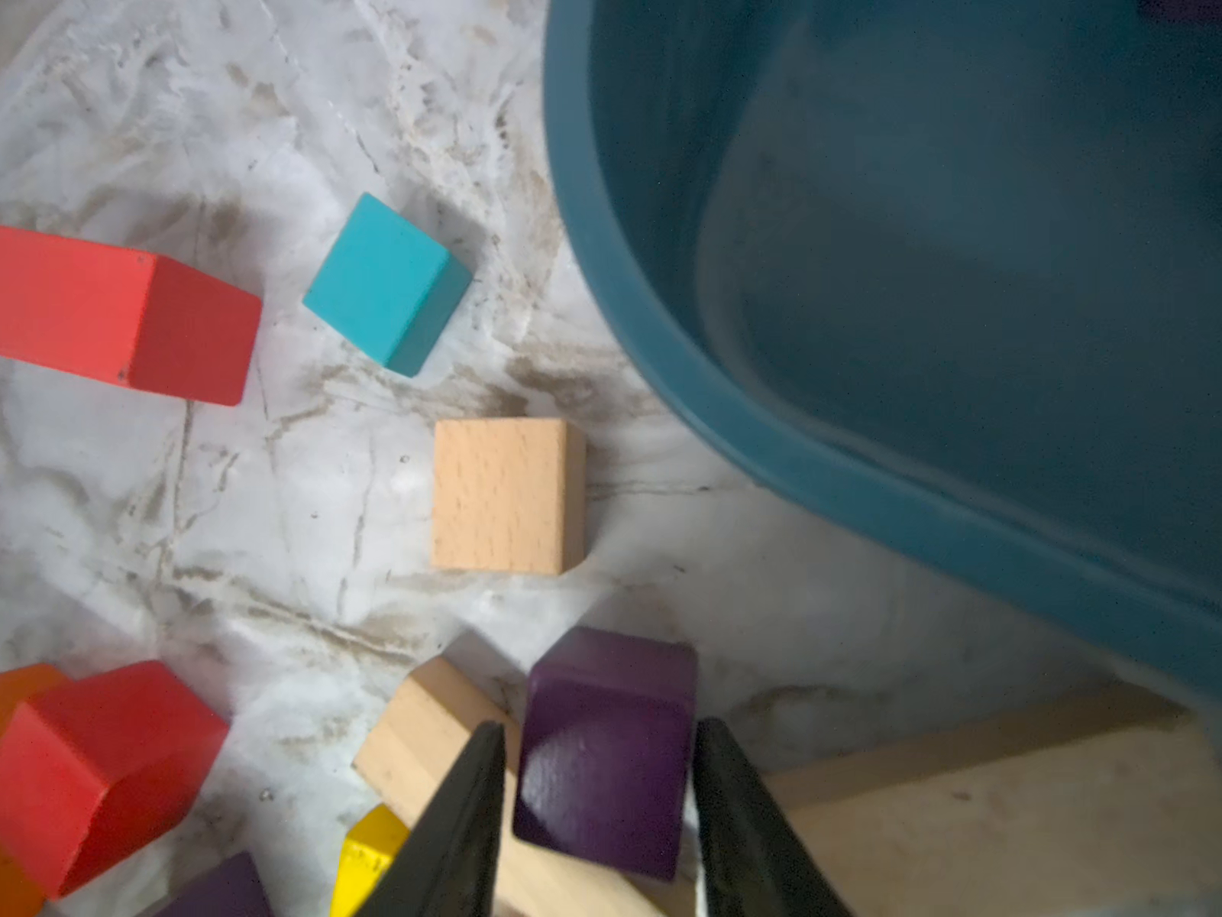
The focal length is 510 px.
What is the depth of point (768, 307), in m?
0.11
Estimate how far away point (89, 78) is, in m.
0.17
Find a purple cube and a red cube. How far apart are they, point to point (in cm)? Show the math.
Purple cube: pixel (613, 689), depth ≈ 8.6 cm
Red cube: pixel (109, 746), depth ≈ 11.5 cm
Offset across the image ≈ 11.5 cm
Depth offset = 11.5 − 8.6 = 2.9 cm
Distance = √(offset across the image² + depth offset²) = √(11.5² + 2.9²) = 11.9 cm
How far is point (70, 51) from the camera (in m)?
0.17
